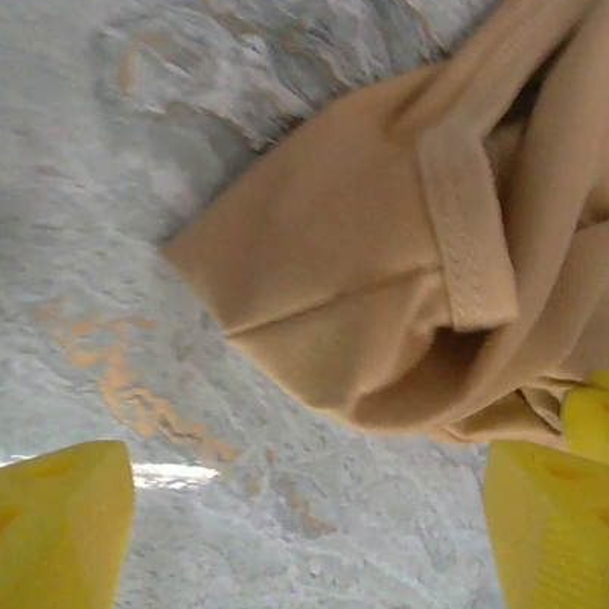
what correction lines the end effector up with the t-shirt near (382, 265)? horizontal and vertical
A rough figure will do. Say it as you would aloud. right two centimetres, then up one centimetre
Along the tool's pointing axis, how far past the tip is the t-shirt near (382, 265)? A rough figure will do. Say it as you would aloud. five centimetres
